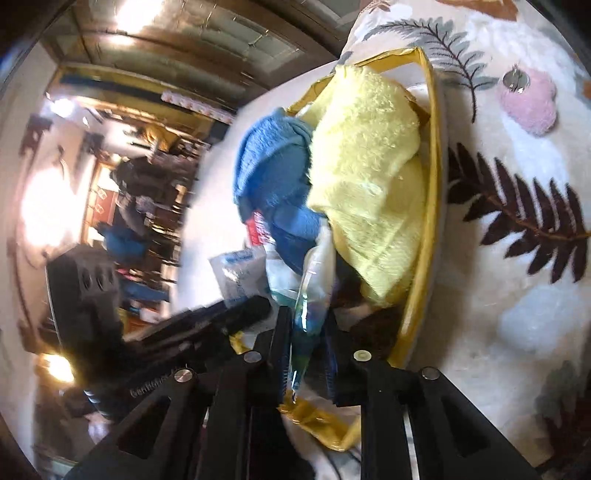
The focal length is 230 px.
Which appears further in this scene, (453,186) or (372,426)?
(453,186)

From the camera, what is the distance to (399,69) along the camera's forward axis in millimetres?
126

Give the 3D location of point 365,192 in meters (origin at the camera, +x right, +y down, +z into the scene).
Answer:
(0.026, -0.025, 0.087)

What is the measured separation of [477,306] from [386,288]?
0.067m

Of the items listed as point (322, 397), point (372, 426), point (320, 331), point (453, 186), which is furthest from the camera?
point (322, 397)

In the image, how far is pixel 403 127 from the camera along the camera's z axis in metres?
0.082

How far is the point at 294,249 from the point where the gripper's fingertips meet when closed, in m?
0.041

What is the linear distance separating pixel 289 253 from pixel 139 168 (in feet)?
10.318

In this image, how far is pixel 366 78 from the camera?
91 millimetres

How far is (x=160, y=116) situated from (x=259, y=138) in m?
2.657

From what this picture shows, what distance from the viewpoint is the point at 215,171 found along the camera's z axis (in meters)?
2.132

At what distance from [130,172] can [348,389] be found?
3222 mm

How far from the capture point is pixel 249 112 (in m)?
1.763

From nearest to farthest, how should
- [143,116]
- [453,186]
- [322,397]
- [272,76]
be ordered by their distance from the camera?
[453,186] → [322,397] → [272,76] → [143,116]

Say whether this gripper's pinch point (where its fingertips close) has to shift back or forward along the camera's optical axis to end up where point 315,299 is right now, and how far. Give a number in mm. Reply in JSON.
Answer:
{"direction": "back", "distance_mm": 33}

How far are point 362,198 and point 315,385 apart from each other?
15.5 cm

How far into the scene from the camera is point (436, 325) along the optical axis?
119 mm

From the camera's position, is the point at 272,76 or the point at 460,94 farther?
the point at 272,76

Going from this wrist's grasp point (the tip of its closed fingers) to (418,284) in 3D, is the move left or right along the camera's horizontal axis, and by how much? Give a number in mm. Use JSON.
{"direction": "right", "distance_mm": 50}

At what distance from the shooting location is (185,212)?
2.935 metres

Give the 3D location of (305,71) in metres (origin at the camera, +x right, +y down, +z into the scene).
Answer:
(0.032, -1.204, 1.143)

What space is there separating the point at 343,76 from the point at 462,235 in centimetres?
12.5

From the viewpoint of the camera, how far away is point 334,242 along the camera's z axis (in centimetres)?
10.1

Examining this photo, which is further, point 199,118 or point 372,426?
point 199,118

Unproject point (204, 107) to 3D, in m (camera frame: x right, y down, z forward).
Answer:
(-0.983, -1.510, 1.836)

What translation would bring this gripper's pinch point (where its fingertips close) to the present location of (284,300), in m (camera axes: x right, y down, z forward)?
(-0.011, -0.008, 0.011)

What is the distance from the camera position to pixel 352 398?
0.216 feet
